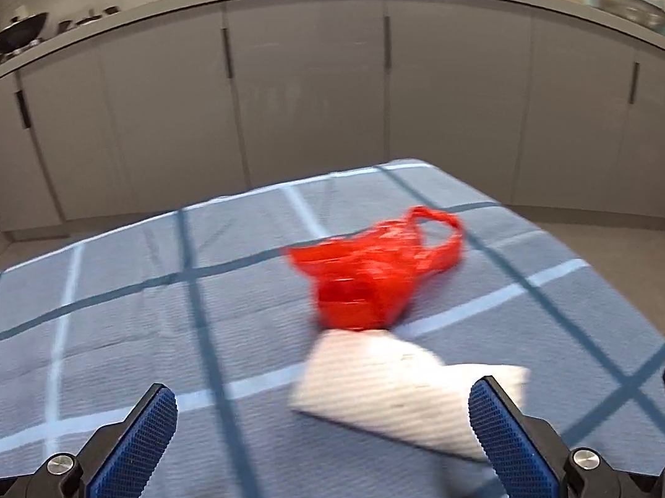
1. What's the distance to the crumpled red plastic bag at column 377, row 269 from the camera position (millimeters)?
It's about 203 mm away.
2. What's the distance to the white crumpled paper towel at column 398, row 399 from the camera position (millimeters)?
It's about 161 mm away.
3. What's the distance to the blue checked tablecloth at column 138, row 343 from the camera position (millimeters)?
It's about 216 mm away.
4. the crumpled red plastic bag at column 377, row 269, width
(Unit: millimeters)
My estimate is 56 mm.
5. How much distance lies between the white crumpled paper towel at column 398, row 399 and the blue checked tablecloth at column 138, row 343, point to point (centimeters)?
The distance is about 15.7 cm.
